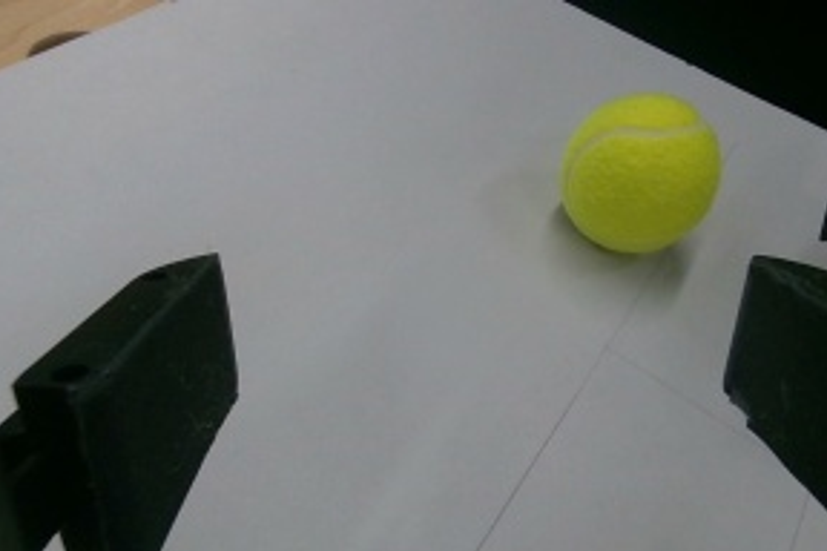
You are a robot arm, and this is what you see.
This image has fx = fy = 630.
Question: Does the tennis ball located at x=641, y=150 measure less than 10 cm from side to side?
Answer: yes

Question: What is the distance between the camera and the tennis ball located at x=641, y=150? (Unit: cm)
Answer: 24.3 cm

